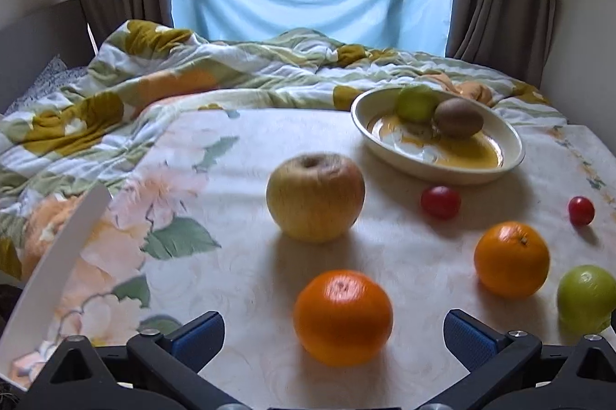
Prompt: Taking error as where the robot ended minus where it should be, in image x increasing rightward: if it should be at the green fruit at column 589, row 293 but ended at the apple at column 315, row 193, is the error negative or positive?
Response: negative

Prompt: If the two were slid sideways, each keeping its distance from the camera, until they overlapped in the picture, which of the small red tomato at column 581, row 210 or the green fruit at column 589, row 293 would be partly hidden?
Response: the small red tomato

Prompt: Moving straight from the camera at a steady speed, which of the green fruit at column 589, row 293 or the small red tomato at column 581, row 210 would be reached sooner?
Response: the green fruit

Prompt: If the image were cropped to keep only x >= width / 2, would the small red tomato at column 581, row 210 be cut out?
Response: no

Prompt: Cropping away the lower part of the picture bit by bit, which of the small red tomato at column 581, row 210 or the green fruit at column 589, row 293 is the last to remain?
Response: the small red tomato

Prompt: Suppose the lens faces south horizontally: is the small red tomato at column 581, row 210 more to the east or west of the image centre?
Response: west

